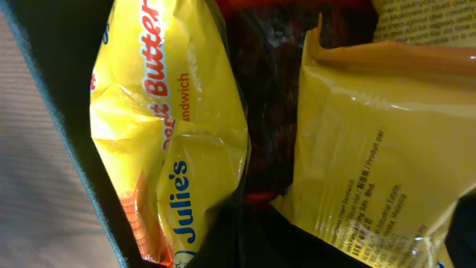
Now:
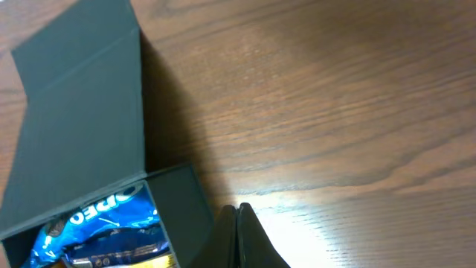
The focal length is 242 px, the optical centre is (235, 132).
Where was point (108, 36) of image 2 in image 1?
out of view
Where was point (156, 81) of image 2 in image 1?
out of view
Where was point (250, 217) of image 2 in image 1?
on the gripper
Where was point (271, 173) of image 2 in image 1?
out of view
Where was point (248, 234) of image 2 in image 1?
on the gripper
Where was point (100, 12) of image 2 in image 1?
out of view
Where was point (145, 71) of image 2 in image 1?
out of view
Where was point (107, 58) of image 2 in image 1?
out of view
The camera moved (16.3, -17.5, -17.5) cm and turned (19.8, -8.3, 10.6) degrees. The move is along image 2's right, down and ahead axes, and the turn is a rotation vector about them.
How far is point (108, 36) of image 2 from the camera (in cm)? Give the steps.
In image 1: out of view, so can't triangulate
Depth ≈ 29.1 cm
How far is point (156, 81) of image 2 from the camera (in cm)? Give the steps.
In image 1: out of view, so can't triangulate
Depth ≈ 27.7 cm
